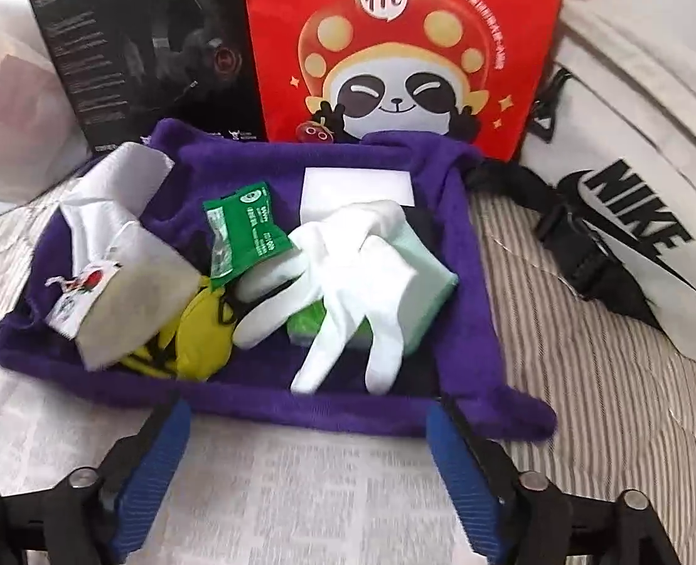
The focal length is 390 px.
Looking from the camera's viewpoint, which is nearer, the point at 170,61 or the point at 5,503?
the point at 5,503

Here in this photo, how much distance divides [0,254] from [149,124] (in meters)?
0.216

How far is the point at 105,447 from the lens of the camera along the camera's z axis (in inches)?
7.51

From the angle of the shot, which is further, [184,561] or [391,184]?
[391,184]

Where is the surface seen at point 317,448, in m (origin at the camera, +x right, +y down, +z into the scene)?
(-0.015, 0.092, 0.200)

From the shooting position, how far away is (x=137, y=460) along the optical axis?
71 mm

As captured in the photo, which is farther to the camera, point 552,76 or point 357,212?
point 552,76

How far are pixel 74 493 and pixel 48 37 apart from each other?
39.1cm

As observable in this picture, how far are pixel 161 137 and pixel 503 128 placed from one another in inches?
11.43

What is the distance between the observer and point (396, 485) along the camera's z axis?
0.189 meters

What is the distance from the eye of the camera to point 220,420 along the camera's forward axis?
8.14 inches

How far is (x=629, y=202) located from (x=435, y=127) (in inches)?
6.67

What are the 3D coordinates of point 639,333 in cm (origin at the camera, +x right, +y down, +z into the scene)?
(24.4, 3.8, 25.2)

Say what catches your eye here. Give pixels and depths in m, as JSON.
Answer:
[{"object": "limp white glove", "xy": [351, 276], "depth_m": 0.198}, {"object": "fuzzy purple towel", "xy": [464, 263], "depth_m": 0.243}, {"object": "crinkly green packet", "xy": [243, 232], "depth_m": 0.261}, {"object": "white foam block", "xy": [357, 186], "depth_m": 0.274}]

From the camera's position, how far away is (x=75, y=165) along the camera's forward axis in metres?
0.346

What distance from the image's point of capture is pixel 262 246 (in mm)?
237

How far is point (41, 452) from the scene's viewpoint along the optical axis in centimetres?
18.1

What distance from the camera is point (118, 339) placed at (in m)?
0.200
